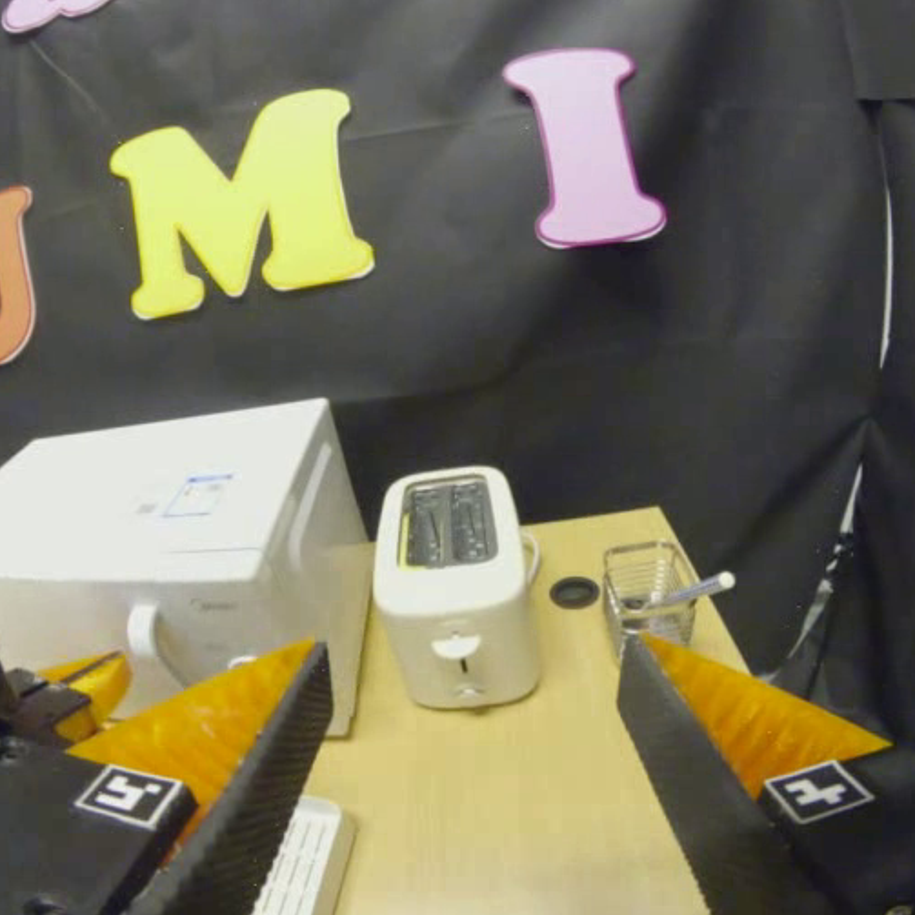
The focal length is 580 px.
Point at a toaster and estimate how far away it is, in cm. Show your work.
Pixel: (455, 612)
Endpoints: (373, 589), (531, 586)
Size in pixels = √((531 − 373)² + (589 − 586)²) = 158 px
Real size ≈ 12.5 cm
Distance from the camera = focal length × real size / size in pixels = 580 × 12.5 / 158 = 45.9 cm
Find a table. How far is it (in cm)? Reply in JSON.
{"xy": [482, 848], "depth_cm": 33.5}
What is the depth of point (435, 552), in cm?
49.0
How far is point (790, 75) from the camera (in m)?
0.610
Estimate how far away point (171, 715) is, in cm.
9.7
